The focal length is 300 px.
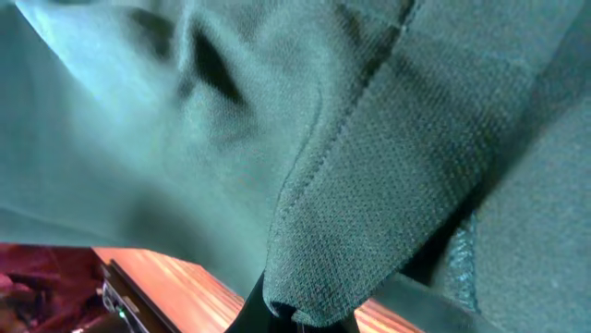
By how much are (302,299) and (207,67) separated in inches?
4.61

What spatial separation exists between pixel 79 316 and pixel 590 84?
142.7 cm

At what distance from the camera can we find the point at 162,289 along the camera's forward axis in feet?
1.179

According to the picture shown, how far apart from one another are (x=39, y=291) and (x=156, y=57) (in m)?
1.243

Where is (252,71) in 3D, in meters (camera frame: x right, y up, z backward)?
(-0.017, 0.040, -0.128)

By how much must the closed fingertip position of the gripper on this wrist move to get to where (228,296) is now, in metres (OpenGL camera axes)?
(-0.050, -0.067, -0.139)

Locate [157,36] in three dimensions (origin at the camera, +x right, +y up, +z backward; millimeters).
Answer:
(-74, 70, -162)

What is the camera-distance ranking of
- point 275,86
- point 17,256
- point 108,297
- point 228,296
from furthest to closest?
point 17,256 → point 108,297 → point 228,296 → point 275,86

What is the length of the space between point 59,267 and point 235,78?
129.5 centimetres

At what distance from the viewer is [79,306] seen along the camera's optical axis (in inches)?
42.54

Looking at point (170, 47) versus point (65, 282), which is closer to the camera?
point (170, 47)

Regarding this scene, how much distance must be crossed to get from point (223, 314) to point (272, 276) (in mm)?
210

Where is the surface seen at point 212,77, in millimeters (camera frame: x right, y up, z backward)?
(-38, 42, -144)

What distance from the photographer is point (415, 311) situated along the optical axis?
11.9cm

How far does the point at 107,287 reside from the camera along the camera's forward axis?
0.482 metres

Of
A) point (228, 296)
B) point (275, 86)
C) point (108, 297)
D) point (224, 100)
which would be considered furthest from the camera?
point (108, 297)

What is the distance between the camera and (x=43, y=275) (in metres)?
1.022

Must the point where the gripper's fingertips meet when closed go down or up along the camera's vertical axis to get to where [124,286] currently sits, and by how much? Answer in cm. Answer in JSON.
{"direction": "down", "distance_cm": 15.1}

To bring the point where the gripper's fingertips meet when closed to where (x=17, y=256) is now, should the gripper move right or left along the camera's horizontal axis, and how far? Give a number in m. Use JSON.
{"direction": "left", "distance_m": 0.922}

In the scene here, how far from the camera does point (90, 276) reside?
1.132 meters

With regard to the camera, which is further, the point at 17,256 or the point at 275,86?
the point at 17,256

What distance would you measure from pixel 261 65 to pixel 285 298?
9.1 cm

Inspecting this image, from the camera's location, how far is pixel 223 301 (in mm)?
245

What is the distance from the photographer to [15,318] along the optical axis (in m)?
0.935

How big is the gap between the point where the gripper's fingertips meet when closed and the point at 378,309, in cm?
5.8

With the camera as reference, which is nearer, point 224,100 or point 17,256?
point 224,100

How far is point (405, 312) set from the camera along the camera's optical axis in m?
0.122
